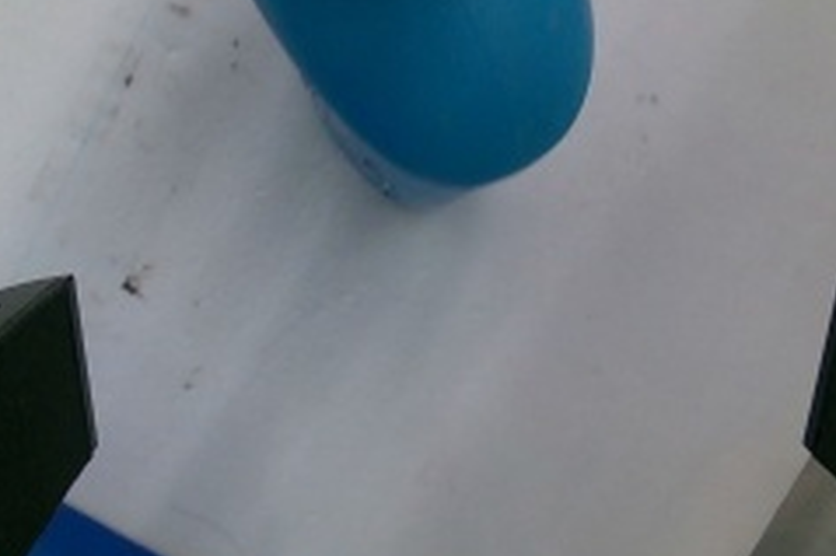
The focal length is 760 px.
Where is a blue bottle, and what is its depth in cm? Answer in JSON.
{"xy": [438, 40], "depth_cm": 11.2}
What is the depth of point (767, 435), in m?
0.29
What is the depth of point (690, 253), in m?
0.28
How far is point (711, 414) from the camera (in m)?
0.29
